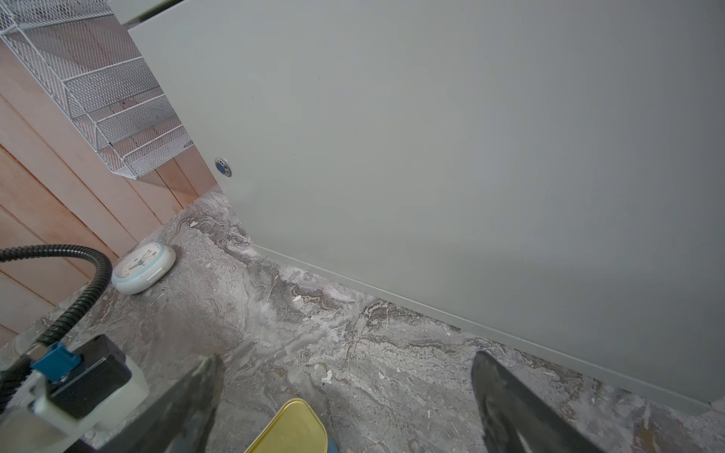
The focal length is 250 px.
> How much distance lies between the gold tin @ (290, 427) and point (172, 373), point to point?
21.3 cm.
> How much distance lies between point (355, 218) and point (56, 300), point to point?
71.3 cm.
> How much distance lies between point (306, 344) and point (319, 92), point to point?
27.0 cm.
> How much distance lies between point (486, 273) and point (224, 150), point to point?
31.6 cm.
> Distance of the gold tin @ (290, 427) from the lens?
21.6 cm.
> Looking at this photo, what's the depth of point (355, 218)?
26.7 cm.
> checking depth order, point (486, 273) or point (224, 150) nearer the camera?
Point (486, 273).
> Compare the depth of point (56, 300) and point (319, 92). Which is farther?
Point (56, 300).
